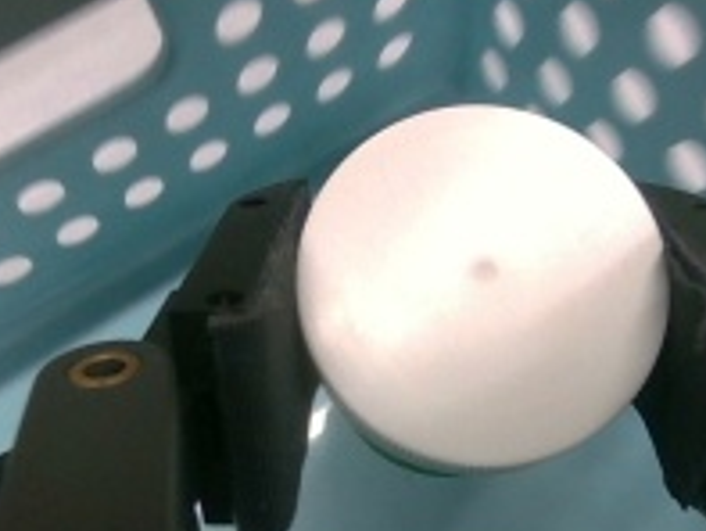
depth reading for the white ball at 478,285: 8.1 cm
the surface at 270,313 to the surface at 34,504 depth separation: 2.1 cm
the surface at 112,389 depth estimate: 7.7 cm
